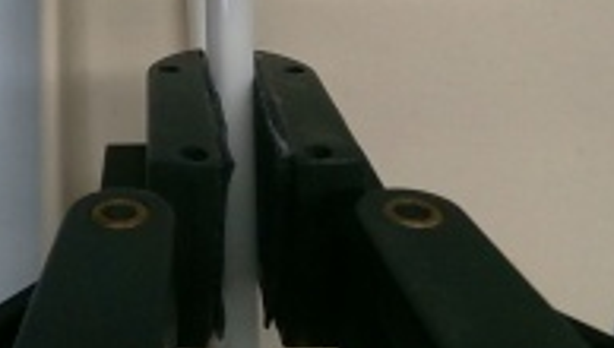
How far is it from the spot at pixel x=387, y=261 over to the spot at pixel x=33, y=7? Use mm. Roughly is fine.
86 millimeters
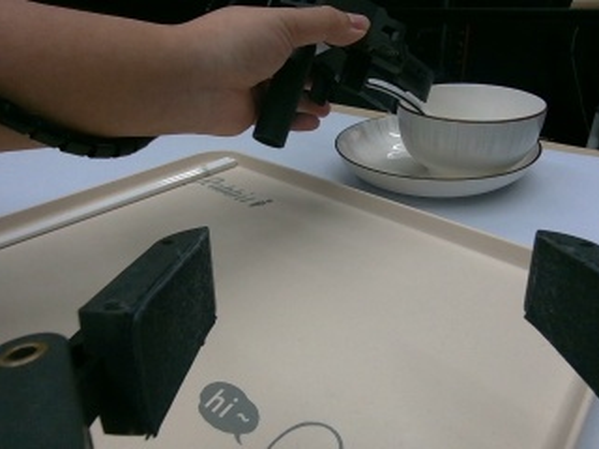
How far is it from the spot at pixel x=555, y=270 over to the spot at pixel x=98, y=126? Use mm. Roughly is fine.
224 millimeters
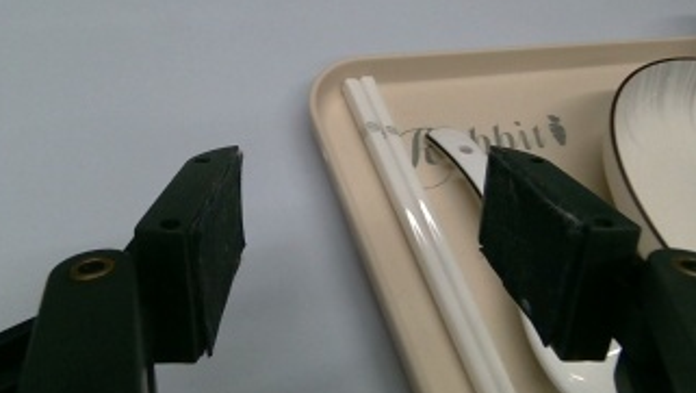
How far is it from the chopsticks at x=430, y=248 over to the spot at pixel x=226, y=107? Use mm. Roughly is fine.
102 millimeters
